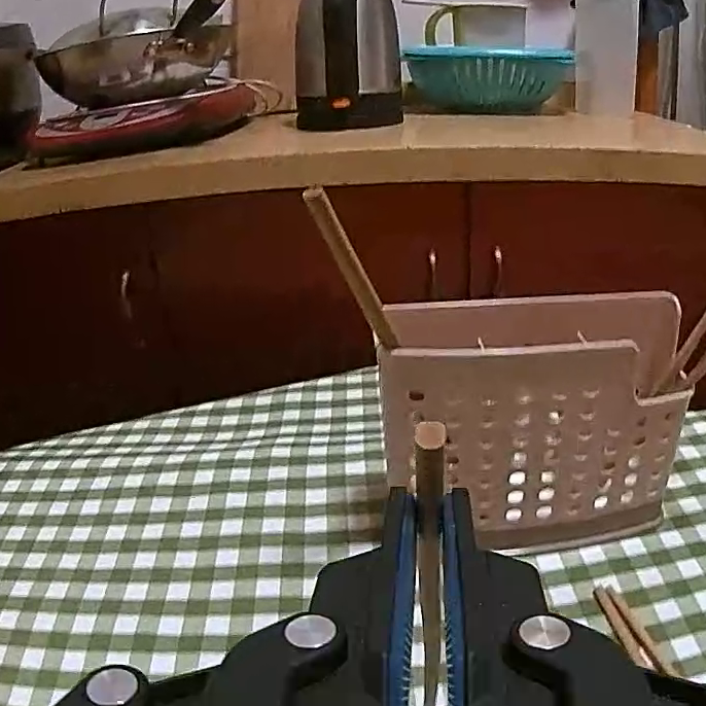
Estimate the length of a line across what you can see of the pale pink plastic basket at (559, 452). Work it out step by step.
True size ≈ 15.1 cm
Opposite edges: (531, 298), (545, 543)
Size in pixels = √((545 - 531)² + (543 - 298)²) = 245 px
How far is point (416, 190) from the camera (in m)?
0.67
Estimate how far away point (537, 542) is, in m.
0.38
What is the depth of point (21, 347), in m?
0.70
